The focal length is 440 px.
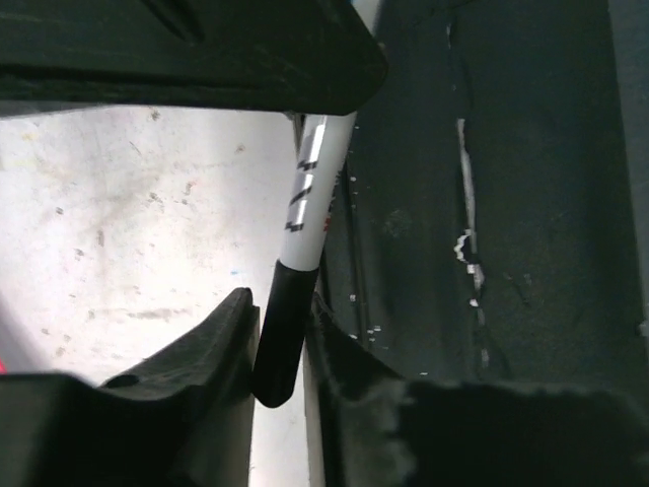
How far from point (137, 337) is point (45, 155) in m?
0.157

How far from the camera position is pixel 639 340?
21.4cm

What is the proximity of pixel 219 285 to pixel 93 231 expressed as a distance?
0.109 meters

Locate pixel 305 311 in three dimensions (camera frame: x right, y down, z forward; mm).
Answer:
(-5, 18, 112)

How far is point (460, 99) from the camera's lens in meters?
0.234

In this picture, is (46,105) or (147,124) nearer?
(46,105)

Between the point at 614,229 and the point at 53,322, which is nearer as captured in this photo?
the point at 614,229

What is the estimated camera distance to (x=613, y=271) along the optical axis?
0.216 m

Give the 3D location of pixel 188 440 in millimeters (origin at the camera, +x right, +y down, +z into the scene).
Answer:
(-19, 28, 60)

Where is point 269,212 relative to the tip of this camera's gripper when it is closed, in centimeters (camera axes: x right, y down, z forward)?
(-1.8, -3.8, 11.8)

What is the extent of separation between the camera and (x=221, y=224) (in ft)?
0.906

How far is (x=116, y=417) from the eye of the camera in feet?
0.141

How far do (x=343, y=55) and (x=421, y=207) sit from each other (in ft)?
0.561

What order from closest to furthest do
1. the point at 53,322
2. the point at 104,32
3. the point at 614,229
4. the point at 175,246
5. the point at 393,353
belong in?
the point at 104,32
the point at 614,229
the point at 393,353
the point at 175,246
the point at 53,322

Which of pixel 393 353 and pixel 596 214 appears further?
pixel 393 353

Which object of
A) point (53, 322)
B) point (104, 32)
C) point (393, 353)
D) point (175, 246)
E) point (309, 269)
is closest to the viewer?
point (104, 32)

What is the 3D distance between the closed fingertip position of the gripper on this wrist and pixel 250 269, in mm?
126

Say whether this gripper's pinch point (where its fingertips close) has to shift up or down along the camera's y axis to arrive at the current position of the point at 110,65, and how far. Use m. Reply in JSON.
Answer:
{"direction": "up", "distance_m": 0.046}

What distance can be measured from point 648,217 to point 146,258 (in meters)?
0.284

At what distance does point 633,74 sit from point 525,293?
0.112m

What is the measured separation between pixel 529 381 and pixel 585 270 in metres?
0.061

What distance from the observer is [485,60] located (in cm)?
23.0

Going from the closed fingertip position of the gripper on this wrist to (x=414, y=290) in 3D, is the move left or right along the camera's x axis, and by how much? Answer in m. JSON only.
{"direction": "right", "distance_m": 0.065}

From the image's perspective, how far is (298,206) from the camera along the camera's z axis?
0.333 ft

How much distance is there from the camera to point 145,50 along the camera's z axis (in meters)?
0.066

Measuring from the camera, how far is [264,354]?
4.52 inches

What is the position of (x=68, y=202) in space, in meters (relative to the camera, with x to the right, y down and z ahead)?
(-0.191, -0.030, 0.312)
